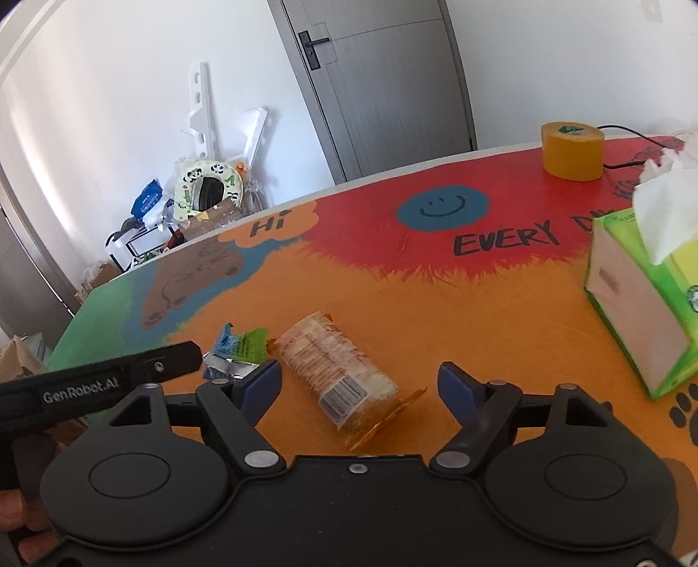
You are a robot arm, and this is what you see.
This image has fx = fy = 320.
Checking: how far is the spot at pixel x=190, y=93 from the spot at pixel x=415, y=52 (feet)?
4.0 feet
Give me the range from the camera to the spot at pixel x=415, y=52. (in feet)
4.4 feet
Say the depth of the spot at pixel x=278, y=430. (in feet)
0.6 feet
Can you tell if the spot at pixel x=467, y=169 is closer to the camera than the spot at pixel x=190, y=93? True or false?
true
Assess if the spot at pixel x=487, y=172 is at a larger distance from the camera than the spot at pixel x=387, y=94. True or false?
false
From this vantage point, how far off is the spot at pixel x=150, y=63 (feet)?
4.0 feet
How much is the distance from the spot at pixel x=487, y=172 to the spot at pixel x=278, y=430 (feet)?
1.1 feet
